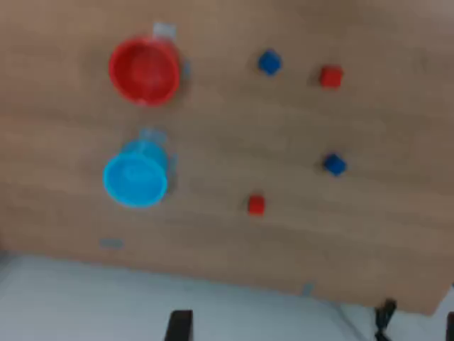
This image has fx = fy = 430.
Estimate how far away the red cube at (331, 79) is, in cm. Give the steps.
Real span ≈ 3.2 cm
Endpoints: (331, 66), (331, 88)
Span in pixels = 88 - 66 = 22 px
Depth = focal length × real span / span in pixels = 430 × 3.2 / 22 = 62.5 cm
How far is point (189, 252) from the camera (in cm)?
85.1
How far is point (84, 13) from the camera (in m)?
0.623
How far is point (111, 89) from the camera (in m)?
0.680
